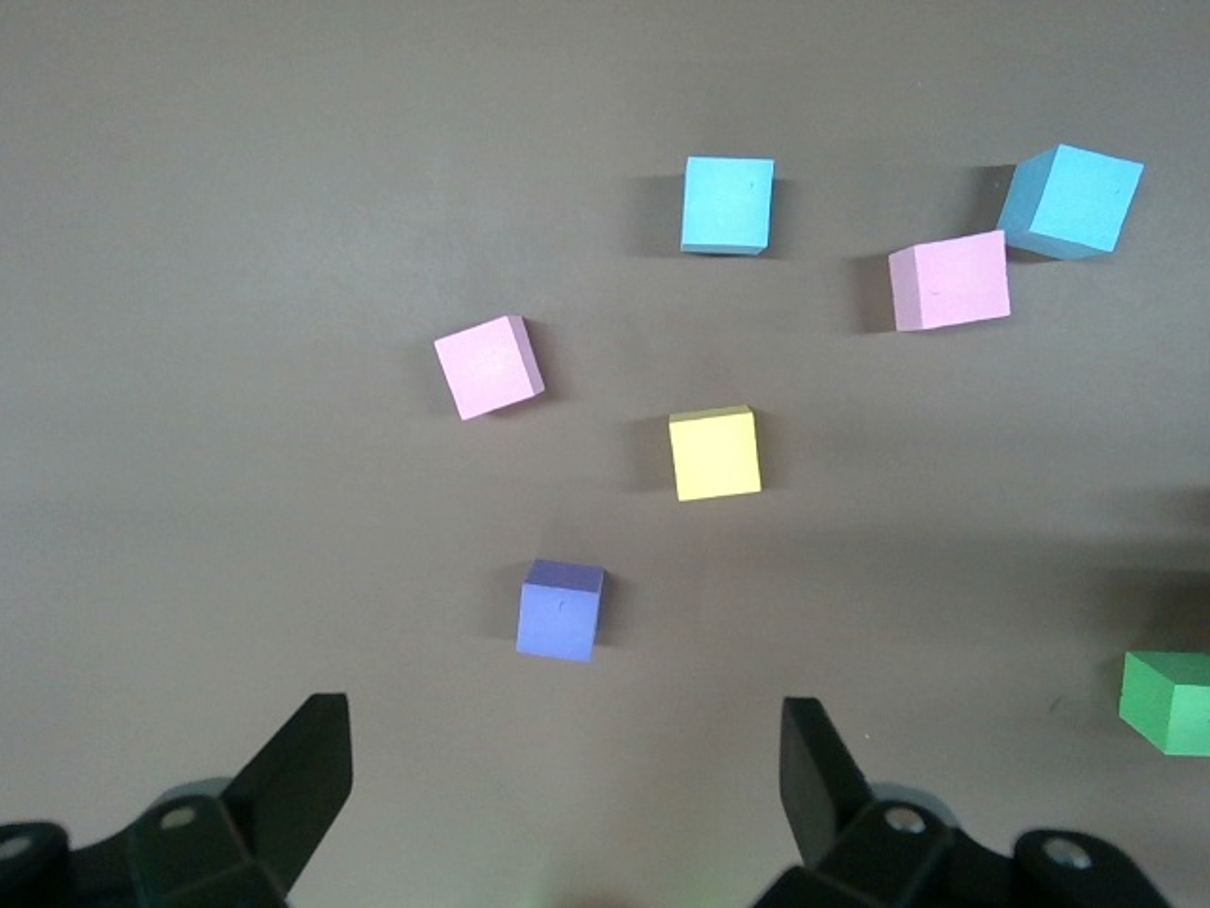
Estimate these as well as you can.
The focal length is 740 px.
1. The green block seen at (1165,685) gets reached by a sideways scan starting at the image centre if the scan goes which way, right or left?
Right
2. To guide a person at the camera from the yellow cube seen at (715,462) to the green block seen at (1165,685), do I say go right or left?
Right
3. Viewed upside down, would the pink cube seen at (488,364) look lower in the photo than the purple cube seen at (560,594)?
Yes
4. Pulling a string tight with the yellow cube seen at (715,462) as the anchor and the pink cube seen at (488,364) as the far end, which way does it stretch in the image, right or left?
Left
